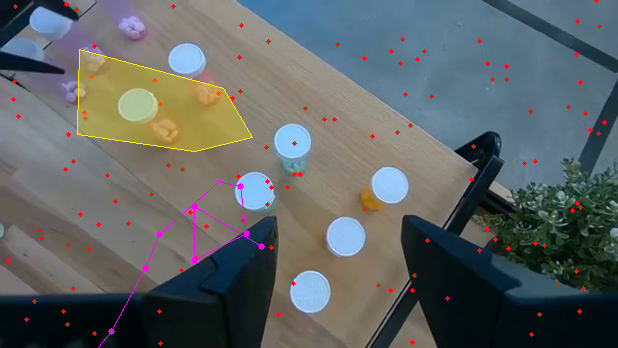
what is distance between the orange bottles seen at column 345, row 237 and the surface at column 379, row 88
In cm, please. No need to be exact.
129 centimetres
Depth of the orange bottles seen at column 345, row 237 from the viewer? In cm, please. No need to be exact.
21 centimetres
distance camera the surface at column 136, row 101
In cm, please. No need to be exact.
23 centimetres
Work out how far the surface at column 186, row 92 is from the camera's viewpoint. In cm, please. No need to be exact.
29 centimetres
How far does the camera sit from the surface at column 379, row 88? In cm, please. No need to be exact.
140 centimetres
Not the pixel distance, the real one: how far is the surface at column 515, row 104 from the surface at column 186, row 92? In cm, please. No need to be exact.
158 centimetres
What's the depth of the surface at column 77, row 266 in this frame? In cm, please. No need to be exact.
39 centimetres
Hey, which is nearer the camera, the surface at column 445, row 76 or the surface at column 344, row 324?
the surface at column 344, row 324
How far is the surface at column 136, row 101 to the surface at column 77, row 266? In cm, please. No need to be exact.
29 centimetres
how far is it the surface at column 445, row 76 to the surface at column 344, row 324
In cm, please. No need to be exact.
144 centimetres
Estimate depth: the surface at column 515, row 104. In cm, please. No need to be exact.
144 centimetres
